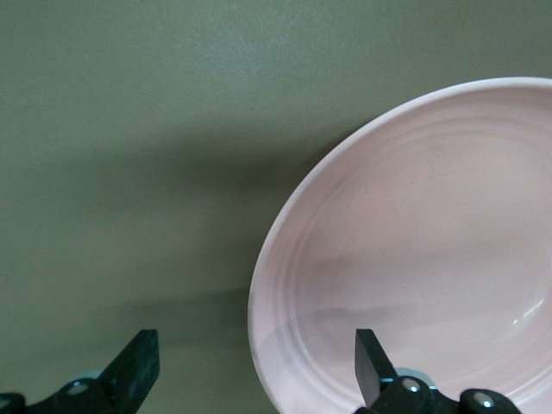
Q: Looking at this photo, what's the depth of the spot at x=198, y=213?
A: 5.9 in.
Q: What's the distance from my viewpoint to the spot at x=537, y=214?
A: 6.1 in.
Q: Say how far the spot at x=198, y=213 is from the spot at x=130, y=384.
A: 2.8 in.
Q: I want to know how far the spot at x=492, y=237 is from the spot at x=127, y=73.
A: 7.0 in.
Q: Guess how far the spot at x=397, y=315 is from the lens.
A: 6.7 in.
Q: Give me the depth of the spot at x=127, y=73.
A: 5.2 in.
